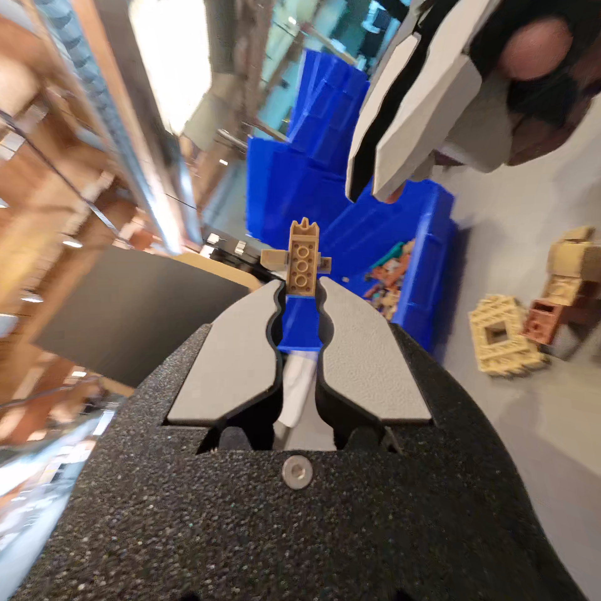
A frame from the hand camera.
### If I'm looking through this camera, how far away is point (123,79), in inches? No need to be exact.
~92 in

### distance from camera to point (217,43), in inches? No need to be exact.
~25 in

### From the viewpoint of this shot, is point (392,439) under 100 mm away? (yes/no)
yes

